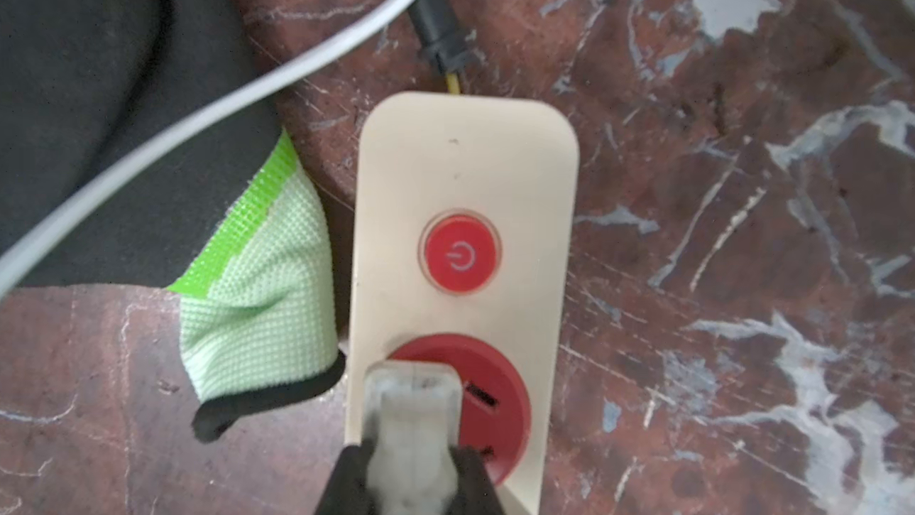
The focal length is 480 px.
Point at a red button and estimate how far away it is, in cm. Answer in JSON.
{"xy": [461, 251], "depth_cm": 10.0}
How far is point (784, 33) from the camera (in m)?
0.121
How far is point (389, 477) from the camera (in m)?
0.077
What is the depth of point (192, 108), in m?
0.114
